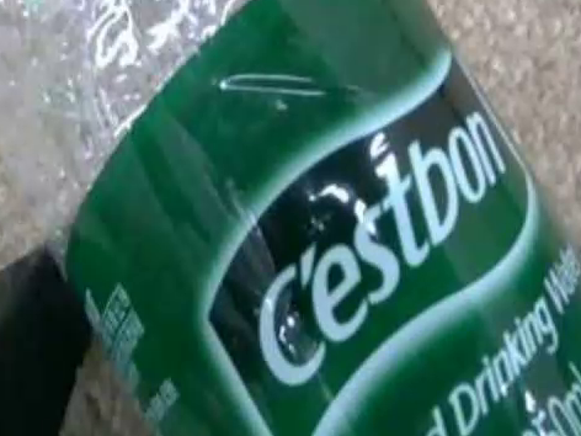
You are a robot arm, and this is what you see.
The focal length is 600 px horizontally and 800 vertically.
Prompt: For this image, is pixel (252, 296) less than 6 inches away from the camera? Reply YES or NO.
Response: YES

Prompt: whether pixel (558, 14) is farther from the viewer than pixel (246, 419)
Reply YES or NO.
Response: YES

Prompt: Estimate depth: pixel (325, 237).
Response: about 2.6 inches

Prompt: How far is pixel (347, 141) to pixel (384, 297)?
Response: about 0.5 inches

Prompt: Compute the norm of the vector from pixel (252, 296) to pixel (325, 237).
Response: about 0.4 inches

